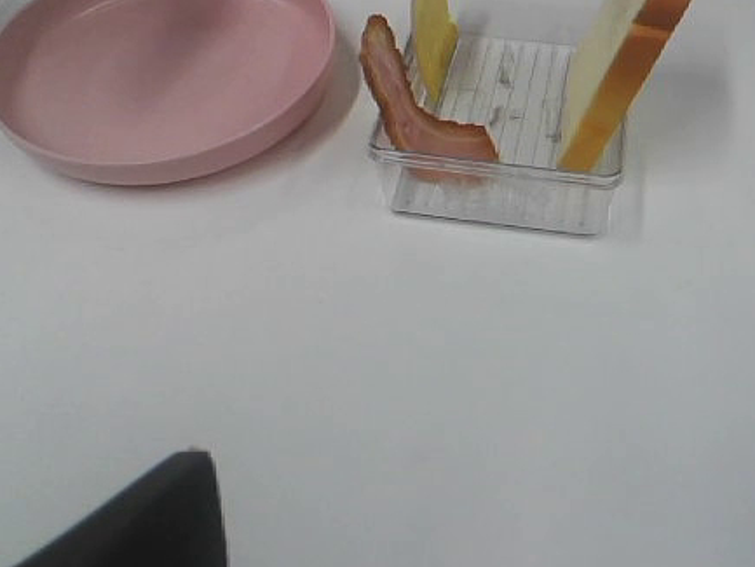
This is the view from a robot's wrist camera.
(1) Do we move right or left to line up with the bacon?
Solution: left
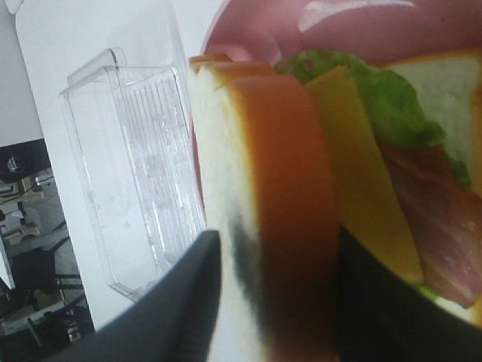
(2) Do we move right or left to line up with the pink plate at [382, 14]?
Solution: right
